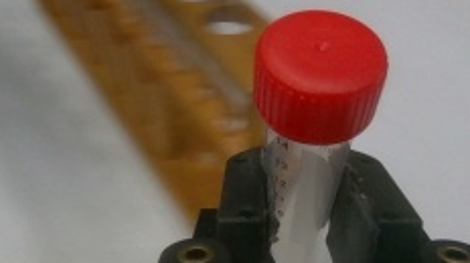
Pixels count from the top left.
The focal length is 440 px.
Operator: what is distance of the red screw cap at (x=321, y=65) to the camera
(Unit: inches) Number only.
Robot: 2.2
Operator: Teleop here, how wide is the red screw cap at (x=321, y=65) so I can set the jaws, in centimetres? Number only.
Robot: 1.6
